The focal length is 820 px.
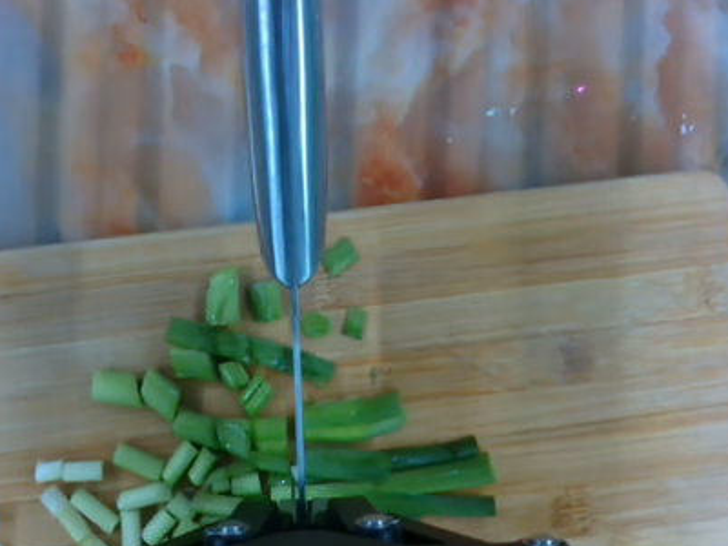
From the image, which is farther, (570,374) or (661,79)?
(661,79)

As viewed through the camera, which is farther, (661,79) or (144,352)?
(661,79)

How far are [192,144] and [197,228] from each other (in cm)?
3.5

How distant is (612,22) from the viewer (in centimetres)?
35.6

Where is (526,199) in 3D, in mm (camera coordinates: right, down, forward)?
(65, -29, 334)

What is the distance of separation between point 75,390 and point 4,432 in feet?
0.105

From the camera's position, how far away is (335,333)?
0.326 metres

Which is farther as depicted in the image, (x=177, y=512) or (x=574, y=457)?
(x=574, y=457)

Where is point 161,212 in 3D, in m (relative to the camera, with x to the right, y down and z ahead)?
(-0.084, -0.025, 0.338)

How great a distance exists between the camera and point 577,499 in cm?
33.2

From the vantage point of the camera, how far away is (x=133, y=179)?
1.107 ft

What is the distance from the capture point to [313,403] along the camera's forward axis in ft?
1.065

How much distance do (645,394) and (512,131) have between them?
119mm

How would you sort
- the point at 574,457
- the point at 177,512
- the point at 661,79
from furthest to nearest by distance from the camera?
the point at 661,79 → the point at 574,457 → the point at 177,512

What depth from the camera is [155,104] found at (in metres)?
0.339

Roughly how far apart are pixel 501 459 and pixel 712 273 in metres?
0.112

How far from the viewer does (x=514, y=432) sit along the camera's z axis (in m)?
0.331

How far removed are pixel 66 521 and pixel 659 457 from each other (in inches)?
9.26

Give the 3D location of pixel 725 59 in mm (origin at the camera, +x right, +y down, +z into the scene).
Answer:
(151, -89, 359)

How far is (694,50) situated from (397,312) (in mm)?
168

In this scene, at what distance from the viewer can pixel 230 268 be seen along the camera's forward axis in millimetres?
321

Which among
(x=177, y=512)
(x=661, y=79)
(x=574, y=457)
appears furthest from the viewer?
(x=661, y=79)

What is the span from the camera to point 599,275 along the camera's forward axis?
335 millimetres
